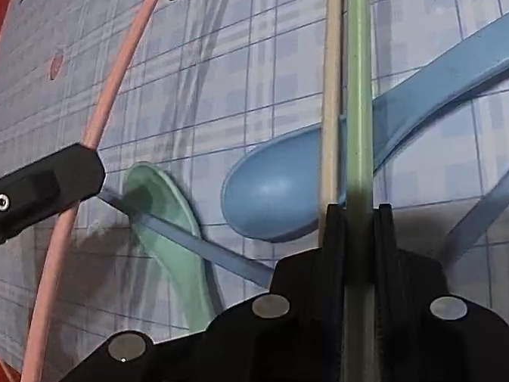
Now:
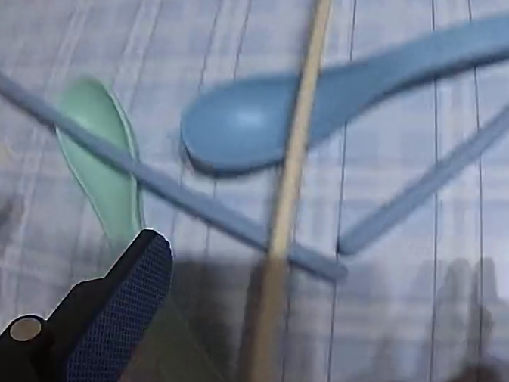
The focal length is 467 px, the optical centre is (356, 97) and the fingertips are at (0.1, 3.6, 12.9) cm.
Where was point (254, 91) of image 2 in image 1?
[280, 154]
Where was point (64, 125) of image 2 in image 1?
[136, 212]
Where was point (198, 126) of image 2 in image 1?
[236, 200]
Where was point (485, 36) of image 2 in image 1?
out of view
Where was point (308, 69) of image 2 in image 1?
[326, 118]
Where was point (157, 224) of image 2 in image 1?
[232, 295]
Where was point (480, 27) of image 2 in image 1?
out of view
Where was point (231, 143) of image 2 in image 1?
[272, 211]
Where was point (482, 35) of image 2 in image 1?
out of view
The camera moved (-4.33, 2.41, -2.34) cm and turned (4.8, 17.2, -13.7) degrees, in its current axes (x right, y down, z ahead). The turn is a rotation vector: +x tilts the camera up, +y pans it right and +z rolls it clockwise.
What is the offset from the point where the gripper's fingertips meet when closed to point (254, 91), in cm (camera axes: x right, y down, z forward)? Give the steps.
Match in image 1: (280, 154)
Lens distortion: small
With the camera's turn undone = (280, 154) rotated by (-4.8, -17.2, 13.7) degrees = (104, 162)
Disparity in x = 104 − 254 = -150 px
Pixels from centre = 104 − 356 = -252 px
Depth = (focal length × move right − pixels from centre × move ahead) ÷ disparity = (467 × (-4.33) − (-252) × (-2.34)) ÷ (-150) = (-2022.11 − 589.68) ÷ (-150) = -2611.79 ÷ (-150) = 17.4 cm
Right of the camera = (x − centre x) × depth ÷ focal length = (254 − 356) × 17.4 ÷ 467 = -3.8 cm
Down from the camera = (y − centre y) × depth ÷ focal length = (91 − 97) × 17.4 ÷ 467 = -0.2 cm
From the fingertips = (right, down, depth) − fingertips = (-3.8, -0.2, 17.4) − (0.1, 3.6, 12.9) = (-3.9, -3.8, 4.5) cm
Between the fingers? no
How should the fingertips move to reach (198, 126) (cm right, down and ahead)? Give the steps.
Match in image 1: (236, 200)
Lens distortion: small
With the camera's turn undone = (236, 200) rotated by (-4.8, -17.2, 13.7) degrees = (34, 205)
Disparity in x = 34 − 198 = -164 px
Pixels from centre = 34 − 356 = -322 px
Depth = (focal length × move right − pixels from centre × move ahead) ÷ disparity = (467 × (-4.33) − (-322) × (-2.34)) ÷ (-164) = (-2022.11 − 753.48) ÷ (-164) = -2775.59 ÷ (-164) = 16.9 cm
Right of the camera ≈ -5.9 cm
Down from the camera ≈ 1.1 cm
From the fingertips = (right, down, depth) − fingertips = (-5.9, 1.1, 16.9) − (0.1, 3.6, 12.9) = (-6.0, -2.5, 4.0) cm
Between the fingers? no
